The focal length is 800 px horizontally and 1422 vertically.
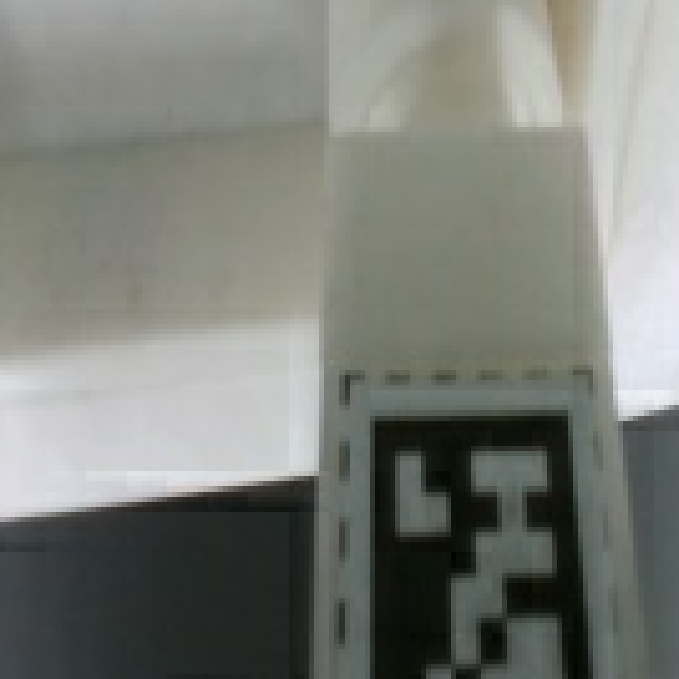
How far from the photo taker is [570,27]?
110mm

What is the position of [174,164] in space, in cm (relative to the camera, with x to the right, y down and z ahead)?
(-2.9, -1.7, 14.4)

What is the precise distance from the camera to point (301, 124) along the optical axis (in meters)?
0.145

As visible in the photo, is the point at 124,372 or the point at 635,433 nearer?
the point at 124,372

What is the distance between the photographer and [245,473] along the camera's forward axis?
149 mm

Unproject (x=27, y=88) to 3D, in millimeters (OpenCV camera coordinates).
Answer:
(-52, -24, 140)

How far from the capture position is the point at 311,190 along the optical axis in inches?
5.52

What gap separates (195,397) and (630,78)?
7.6cm

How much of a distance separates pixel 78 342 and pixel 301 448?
38mm

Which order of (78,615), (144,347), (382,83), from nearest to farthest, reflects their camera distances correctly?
(382,83) < (144,347) < (78,615)

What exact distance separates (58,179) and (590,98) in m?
0.091

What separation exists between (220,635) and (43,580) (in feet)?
0.165

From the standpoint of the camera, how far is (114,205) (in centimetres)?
14.2

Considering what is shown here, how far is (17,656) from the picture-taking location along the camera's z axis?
24.5 cm

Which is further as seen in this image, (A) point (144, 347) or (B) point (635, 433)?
(B) point (635, 433)

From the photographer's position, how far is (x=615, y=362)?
0.139 metres

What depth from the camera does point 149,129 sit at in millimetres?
145
